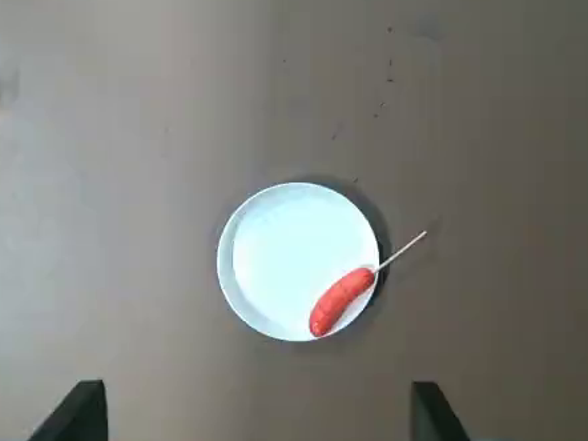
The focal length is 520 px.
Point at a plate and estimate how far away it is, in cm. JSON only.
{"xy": [276, 251], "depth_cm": 59.7}
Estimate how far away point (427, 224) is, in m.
0.595
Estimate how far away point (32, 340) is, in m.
0.620
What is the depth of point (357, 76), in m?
0.575
